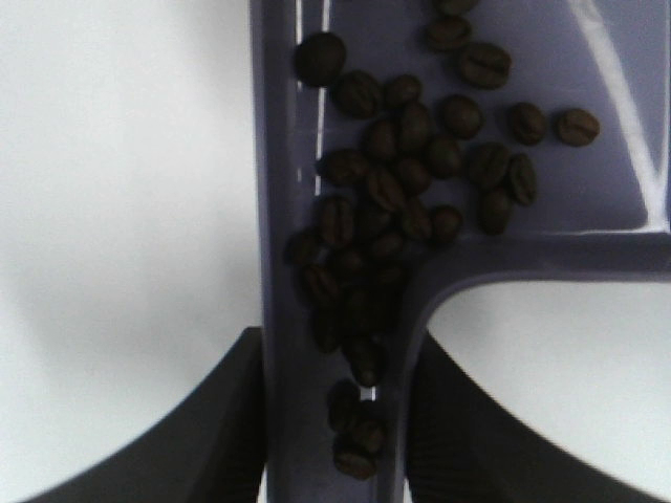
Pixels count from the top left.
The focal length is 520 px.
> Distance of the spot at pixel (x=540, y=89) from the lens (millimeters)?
Maybe 130 mm.
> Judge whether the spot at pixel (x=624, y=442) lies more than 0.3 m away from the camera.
No
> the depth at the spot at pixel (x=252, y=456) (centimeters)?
The depth is 9.4 cm.
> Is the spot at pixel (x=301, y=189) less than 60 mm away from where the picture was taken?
No
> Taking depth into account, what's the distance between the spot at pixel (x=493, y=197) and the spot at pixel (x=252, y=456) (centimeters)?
It comes to 8.3 cm.
